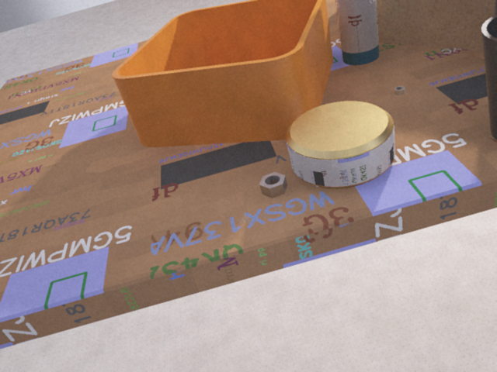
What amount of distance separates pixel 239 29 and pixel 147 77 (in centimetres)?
20.3

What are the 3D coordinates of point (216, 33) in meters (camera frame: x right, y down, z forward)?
(-0.042, -0.199, 0.596)

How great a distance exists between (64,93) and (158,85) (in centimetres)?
32.3

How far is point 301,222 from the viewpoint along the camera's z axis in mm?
334

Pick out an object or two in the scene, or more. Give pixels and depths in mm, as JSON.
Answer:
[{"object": "nut", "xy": [273, 184], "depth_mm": 361}]

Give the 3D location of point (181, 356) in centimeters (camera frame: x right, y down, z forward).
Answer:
(-14.8, 37.6, 100.3)

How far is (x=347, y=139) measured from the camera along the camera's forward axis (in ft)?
1.13

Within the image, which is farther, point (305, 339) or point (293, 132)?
point (305, 339)

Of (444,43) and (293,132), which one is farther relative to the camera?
(444,43)

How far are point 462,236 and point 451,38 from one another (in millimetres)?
718

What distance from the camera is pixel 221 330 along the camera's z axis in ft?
3.40

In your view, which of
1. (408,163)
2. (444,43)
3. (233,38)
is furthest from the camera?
(233,38)

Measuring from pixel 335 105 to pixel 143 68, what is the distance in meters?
0.23

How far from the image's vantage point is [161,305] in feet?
3.73

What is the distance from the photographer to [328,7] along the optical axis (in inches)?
28.70

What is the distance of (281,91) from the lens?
15.86 inches

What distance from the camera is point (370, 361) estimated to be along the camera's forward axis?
895mm

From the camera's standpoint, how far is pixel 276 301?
106.7 centimetres
